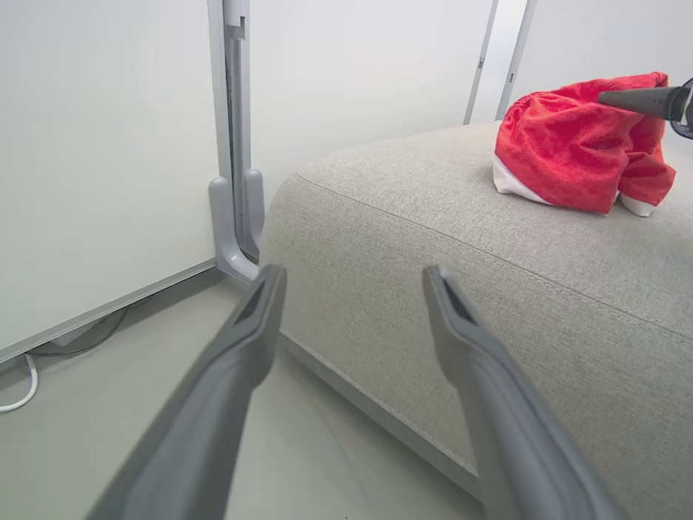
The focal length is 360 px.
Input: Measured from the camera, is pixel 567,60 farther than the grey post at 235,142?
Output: yes
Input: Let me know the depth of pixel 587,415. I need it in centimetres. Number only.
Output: 25.8
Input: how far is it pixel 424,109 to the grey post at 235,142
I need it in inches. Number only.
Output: 28.5
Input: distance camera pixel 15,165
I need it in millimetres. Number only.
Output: 432
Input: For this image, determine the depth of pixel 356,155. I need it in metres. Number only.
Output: 0.464
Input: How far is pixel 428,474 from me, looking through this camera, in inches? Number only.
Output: 18.6
